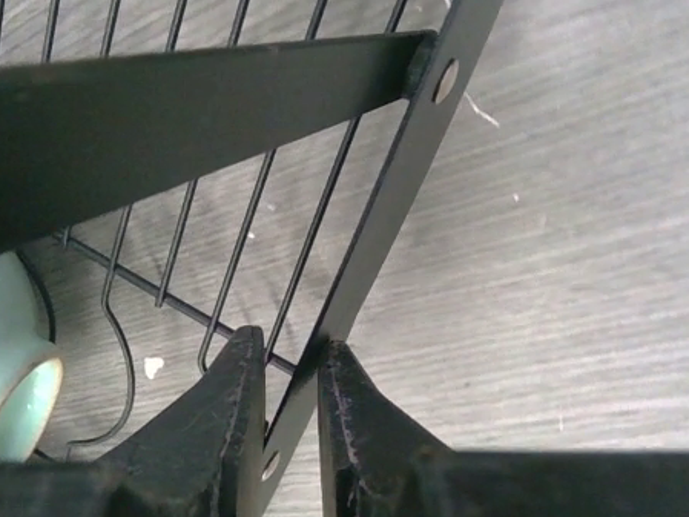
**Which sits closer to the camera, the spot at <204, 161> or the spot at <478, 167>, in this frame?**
spot at <204, 161>

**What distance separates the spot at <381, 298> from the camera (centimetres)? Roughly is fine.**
19

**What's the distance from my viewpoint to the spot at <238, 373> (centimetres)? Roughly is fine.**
11

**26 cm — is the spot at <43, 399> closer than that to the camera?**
Yes.

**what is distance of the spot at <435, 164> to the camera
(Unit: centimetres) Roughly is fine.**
18

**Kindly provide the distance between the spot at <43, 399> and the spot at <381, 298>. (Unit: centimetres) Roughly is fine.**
11

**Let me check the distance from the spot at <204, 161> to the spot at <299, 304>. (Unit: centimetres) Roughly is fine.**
11

